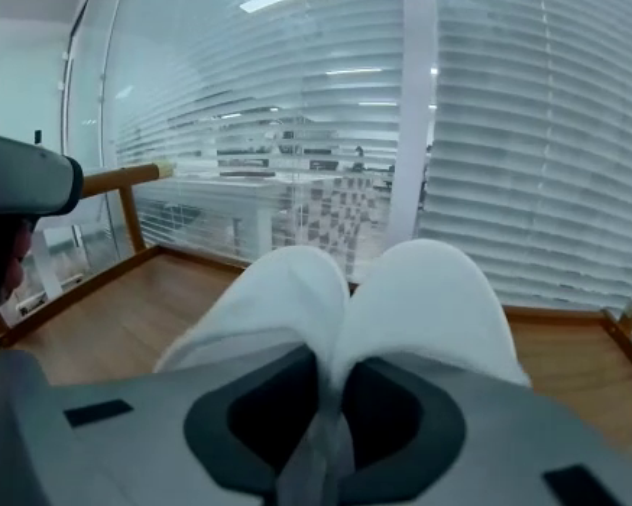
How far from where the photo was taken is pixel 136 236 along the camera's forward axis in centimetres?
29.1

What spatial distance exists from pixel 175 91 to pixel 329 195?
0.453 m

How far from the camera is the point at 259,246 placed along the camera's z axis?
0.407 m

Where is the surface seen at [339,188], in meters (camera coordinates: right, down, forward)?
(0.033, -0.092, 0.302)

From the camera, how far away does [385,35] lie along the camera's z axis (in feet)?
0.647

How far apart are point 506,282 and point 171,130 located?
2.329 ft

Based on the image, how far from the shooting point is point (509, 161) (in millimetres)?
187

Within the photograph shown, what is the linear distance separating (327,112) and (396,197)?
0.156 metres

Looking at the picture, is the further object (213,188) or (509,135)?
(213,188)

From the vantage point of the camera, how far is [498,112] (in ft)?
0.570

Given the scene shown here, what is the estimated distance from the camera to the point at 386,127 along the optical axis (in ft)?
0.795

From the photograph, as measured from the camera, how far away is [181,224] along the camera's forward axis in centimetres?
50.9

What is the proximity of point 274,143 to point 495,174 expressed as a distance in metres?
0.318

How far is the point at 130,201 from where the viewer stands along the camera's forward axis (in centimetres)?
27.0

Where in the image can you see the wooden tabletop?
(138, 318)

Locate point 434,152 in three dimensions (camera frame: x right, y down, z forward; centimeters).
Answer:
(14.1, -11.9, 22.3)

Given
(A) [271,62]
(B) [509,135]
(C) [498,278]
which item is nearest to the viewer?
(B) [509,135]

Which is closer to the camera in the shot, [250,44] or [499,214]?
[499,214]
